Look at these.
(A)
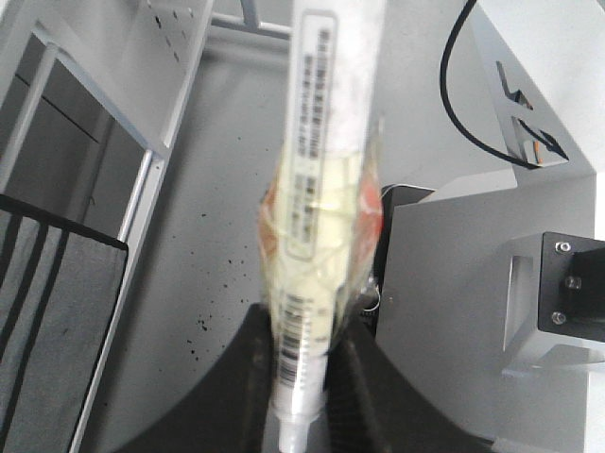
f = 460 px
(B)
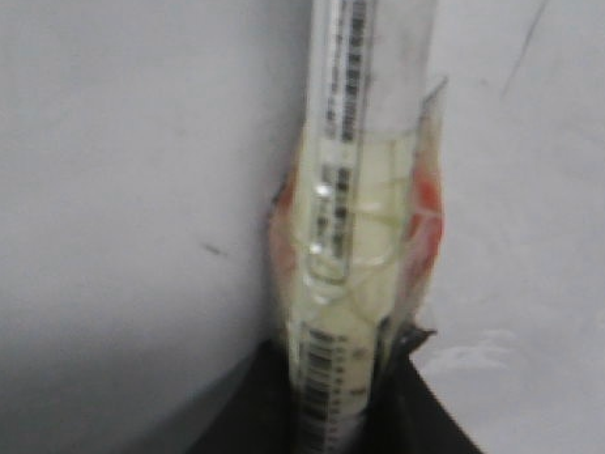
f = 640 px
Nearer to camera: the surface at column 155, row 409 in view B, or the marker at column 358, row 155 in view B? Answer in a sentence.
That's the marker at column 358, row 155 in view B.
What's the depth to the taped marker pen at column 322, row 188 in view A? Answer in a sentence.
I'd estimate 8.1 centimetres.
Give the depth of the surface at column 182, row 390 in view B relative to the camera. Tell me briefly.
11.6 centimetres or so.
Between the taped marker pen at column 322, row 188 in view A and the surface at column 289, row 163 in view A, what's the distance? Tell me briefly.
Approximately 0.7 centimetres.
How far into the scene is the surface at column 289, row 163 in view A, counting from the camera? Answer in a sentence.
The surface at column 289, row 163 in view A sits about 8.1 centimetres away.
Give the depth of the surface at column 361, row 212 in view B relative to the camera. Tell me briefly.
8.4 centimetres, roughly.
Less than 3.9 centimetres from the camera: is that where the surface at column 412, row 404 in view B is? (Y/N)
N
